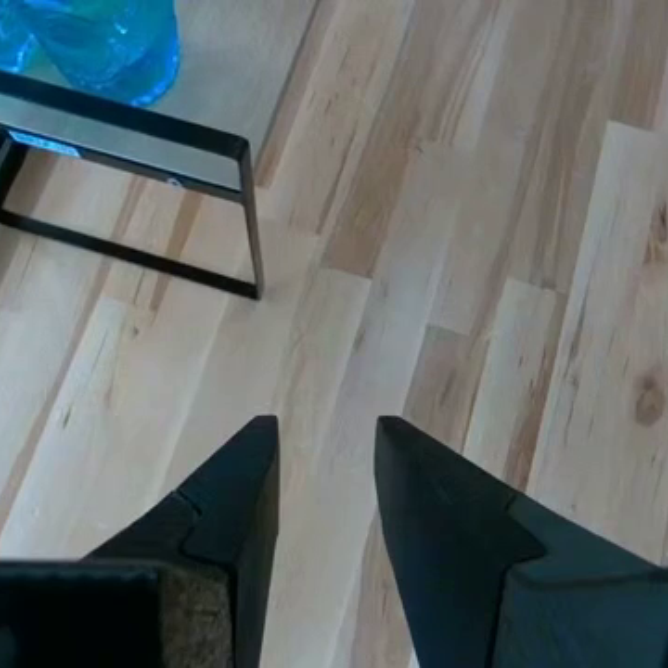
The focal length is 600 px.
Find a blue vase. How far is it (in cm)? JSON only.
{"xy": [104, 38], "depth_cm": 23.9}
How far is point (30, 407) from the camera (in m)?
0.403
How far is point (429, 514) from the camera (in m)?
0.079
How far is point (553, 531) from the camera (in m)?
0.066
